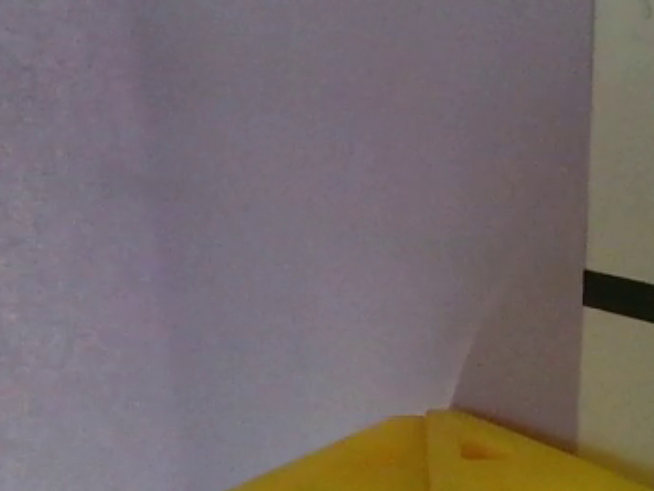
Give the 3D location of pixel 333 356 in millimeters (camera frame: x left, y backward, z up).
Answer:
(-1, -105, -15)

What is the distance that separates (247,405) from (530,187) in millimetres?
66

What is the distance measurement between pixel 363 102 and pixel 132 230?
0.061 meters

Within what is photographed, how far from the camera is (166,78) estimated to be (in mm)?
117

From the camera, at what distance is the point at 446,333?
90 mm

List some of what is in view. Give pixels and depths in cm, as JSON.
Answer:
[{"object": "paper", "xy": [186, 155], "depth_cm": 11.8}]

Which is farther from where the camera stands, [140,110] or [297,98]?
[140,110]

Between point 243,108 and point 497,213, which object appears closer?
point 497,213

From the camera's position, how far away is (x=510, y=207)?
0.079 metres

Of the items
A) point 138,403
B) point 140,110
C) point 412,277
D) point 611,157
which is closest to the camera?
point 611,157

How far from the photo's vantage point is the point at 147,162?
12.6 centimetres

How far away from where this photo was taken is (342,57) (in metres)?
0.090

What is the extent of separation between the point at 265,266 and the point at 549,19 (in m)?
0.057

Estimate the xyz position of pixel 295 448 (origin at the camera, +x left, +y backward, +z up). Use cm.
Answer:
(0.4, -11.7, -3.1)

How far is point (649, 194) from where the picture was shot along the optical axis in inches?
2.65

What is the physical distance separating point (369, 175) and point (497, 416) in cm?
3.3

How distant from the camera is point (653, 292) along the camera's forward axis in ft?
0.228

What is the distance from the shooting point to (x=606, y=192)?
70 millimetres
